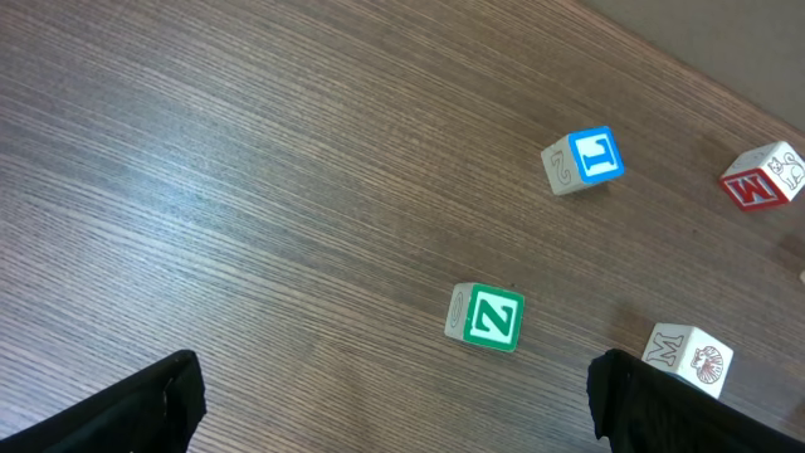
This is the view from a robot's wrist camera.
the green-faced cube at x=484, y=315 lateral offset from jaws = Right: 4.2 centimetres
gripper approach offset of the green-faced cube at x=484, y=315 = 9.7 centimetres
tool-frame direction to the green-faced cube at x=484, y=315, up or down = Down
